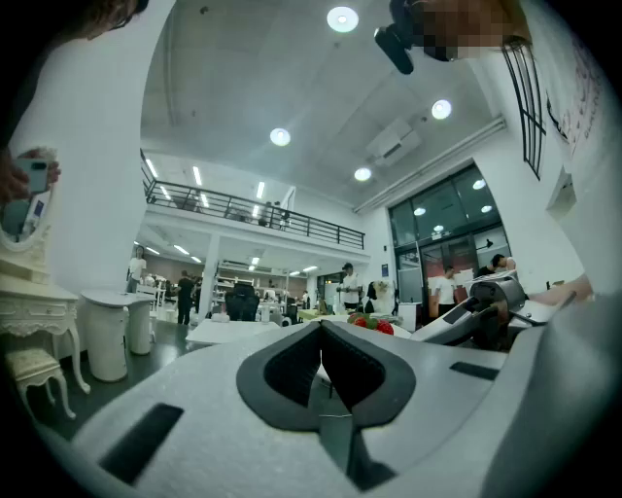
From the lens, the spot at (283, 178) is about 535.4 centimetres away.
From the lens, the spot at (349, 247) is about 550.4 centimetres away.
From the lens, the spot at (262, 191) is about 671.8 centimetres away.
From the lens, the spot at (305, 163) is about 487.0 centimetres away.
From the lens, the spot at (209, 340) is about 67.5 centimetres away.
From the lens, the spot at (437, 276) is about 374.9 centimetres away.
